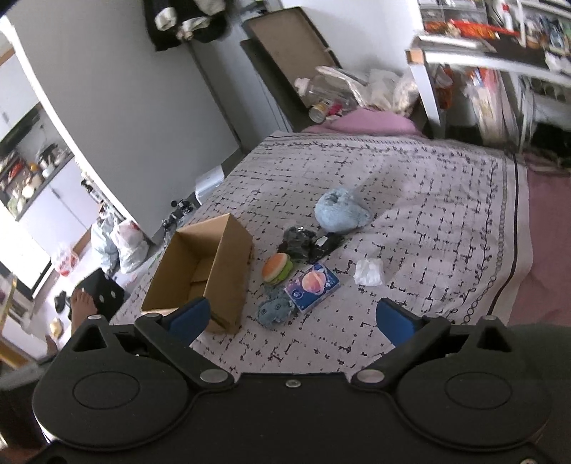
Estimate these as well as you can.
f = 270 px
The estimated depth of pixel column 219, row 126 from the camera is 1695 mm.
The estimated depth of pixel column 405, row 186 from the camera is 490 mm.
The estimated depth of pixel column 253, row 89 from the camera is 1381 mm.
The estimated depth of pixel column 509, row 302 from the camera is 269 mm.
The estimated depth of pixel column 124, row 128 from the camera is 1184 mm.
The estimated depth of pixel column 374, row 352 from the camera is 317 mm.
